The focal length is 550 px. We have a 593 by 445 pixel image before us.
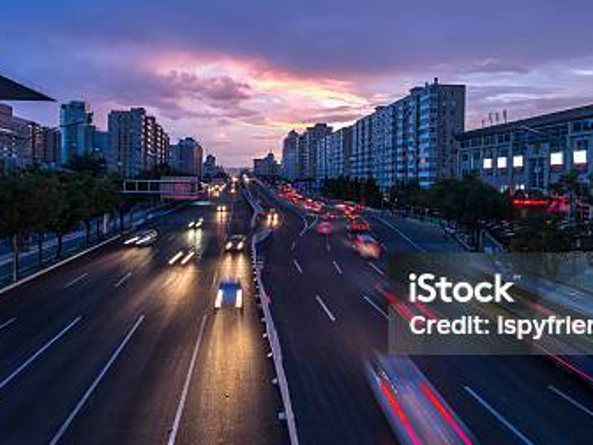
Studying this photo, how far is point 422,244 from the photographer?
59085 millimetres

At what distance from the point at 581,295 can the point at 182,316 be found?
872 inches

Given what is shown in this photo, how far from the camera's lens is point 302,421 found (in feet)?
51.4

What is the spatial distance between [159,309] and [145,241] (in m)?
33.0

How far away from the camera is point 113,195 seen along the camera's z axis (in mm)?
55843

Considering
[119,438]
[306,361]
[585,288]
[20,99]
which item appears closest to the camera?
[119,438]

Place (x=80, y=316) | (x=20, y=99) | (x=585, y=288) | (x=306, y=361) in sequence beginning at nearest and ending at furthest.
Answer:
(x=306, y=361) → (x=80, y=316) → (x=585, y=288) → (x=20, y=99)

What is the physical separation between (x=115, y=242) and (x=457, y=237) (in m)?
39.4

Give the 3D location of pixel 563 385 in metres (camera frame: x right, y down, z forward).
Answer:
(8.81, 5.34, 18.57)

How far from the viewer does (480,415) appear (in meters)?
16.0

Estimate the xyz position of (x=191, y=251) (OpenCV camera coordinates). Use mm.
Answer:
(-10319, 2763, 53801)

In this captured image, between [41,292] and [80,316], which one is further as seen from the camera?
[41,292]

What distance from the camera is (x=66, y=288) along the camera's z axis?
35.1m

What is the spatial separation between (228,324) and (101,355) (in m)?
6.54

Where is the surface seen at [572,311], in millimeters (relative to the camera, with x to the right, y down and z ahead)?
(13189, 4203, 26651)

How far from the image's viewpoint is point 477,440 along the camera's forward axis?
570 inches

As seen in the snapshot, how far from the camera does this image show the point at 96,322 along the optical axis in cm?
2669

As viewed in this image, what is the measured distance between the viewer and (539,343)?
886 inches

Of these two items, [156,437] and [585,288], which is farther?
[585,288]

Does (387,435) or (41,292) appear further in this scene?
(41,292)

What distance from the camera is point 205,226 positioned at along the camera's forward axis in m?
79.9

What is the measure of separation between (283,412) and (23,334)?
1419 cm

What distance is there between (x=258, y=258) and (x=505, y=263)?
2028 centimetres
